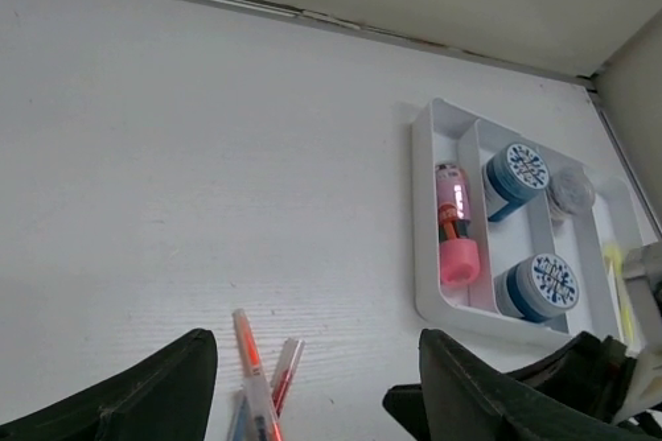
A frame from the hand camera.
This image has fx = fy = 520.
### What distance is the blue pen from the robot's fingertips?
25.9 centimeters

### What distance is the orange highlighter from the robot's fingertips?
24.8 centimeters

